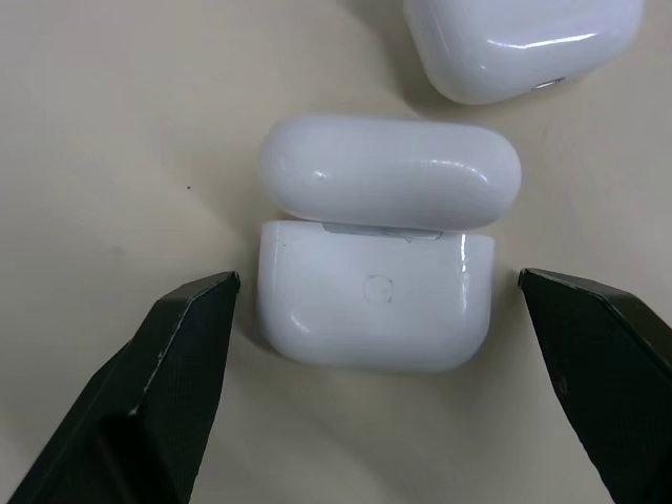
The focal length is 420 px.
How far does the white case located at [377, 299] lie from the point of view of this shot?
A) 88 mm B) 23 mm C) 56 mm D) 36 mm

A

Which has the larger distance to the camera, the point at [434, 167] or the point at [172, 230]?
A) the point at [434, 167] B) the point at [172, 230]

B

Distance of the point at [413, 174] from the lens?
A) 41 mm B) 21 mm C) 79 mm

C

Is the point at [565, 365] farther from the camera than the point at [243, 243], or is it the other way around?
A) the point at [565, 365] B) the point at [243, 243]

B

